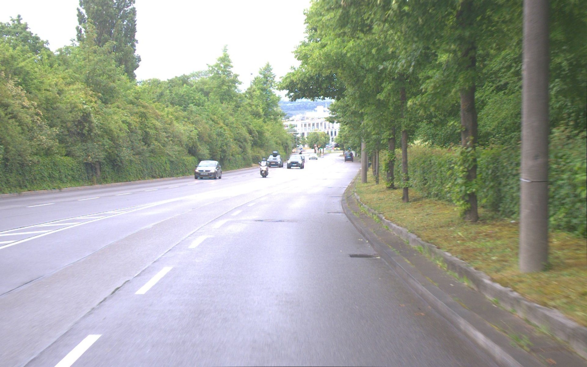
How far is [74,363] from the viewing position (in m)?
7.98

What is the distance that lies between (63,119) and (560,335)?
47192mm

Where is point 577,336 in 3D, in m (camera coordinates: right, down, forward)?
(2.08, 1.13, 7.64)

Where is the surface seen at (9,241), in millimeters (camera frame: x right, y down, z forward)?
(-5202, 1128, 19305)

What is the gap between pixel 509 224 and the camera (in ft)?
54.1

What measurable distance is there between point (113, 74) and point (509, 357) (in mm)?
61971

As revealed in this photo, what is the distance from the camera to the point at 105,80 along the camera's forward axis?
66.0 metres

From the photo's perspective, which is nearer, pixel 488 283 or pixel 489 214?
pixel 488 283

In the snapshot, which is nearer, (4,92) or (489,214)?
(489,214)

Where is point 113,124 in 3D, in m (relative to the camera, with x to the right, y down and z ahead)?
(-10.49, -3.25, 61.62)

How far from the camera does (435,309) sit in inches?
436

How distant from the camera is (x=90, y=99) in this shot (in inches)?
2194

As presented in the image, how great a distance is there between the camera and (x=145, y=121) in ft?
223

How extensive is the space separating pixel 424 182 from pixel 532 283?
21.9m

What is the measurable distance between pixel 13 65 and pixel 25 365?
4326cm

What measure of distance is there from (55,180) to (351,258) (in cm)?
3291

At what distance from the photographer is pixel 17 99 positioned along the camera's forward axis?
1791 inches

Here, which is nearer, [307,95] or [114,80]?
[307,95]

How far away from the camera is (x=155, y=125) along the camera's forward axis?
72.5m

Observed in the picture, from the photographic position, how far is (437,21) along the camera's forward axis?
17.0 m

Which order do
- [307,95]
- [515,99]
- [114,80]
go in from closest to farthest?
1. [515,99]
2. [307,95]
3. [114,80]

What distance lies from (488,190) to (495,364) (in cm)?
1272

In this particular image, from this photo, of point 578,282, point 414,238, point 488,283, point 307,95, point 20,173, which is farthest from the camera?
point 20,173
